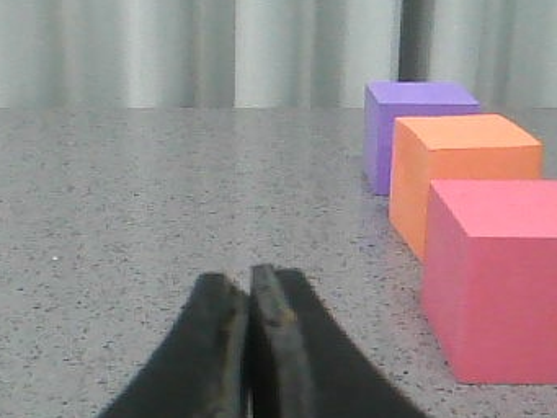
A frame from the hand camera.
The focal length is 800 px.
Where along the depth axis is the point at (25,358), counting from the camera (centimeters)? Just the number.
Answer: 31.8
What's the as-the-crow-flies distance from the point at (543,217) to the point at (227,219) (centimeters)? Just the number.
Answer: 19.9
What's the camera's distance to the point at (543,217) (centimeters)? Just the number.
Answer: 30.6
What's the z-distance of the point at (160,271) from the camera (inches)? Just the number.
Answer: 15.5
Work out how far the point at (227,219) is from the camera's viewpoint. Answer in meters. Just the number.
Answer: 0.459
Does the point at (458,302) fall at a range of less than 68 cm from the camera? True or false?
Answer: true
